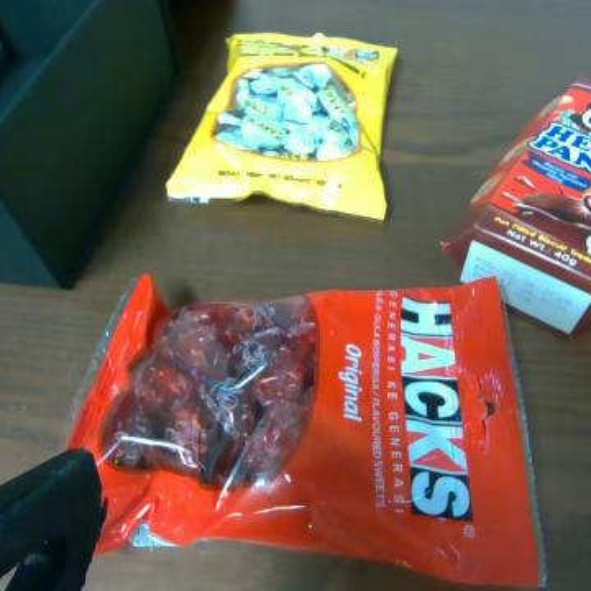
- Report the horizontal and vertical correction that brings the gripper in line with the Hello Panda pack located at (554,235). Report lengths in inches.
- right by 3.3 in / up by 0.1 in
